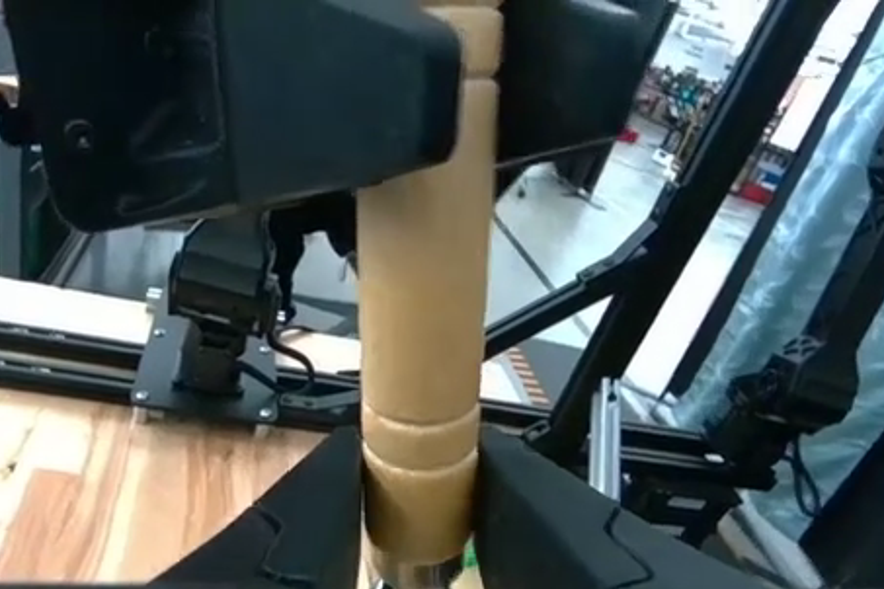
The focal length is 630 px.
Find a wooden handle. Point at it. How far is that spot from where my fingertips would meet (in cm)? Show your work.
Where the fingertips would meet: at (414, 466), depth: about 11.0 cm
Wooden handle: at (422, 240), depth: about 7.9 cm
Forward = object depth - fingertip depth = 7.9 - 11.0 = -3.1 cm
Right of the fingertips: about -0.2 cm
Down from the fingertips: about -3.3 cm
Straight-line distance = sqrt(forward^2 + right^2 + down^2) = sqrt((-3.1)^2 + (-0.2)^2 + (-3.3)^2) = 4.5 cm
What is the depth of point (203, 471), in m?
0.522
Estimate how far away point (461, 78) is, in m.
0.062
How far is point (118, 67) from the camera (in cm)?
9.5
